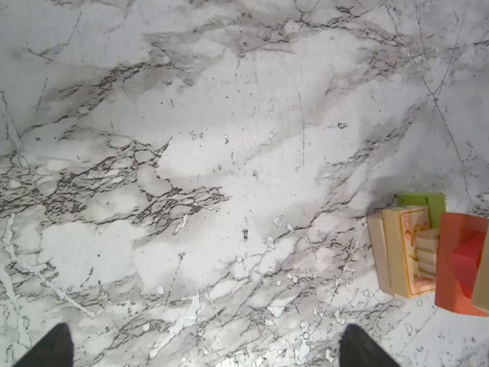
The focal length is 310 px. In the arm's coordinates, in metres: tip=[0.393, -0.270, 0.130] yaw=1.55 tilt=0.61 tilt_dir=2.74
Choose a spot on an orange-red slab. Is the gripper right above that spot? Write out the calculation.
Orange-red slab: at (448, 293)
Going straight down, the gripper lands at: (155, 260)
Gap right in the image ~ 0.183 m
Gap up in the image ~ -0.018 m
Image right, in the arm's axes = (cos(yaw), sin(yaw)) = (cos(1.55), sin(1.55)) = (0.021, 1.000)
Image up, in the arm's axes = (-sin(yaw), cos(yaw)) = (-1.000, 0.021)
Move = gap right * image right + gap up * image up = 0.183 * (0.021, 1.000) + (-0.018) * (-1.000, 0.021) = (0.022, 0.183) m
Target = tip + move = (0.393, -0.270) + (0.022, 0.183) = (0.415, -0.087) m
Distance to move = sqrt(0.022**2 + 0.183**2) = 0.184 m
Lined up (within 0.02 m)? 0.184 >= 0.02, so no
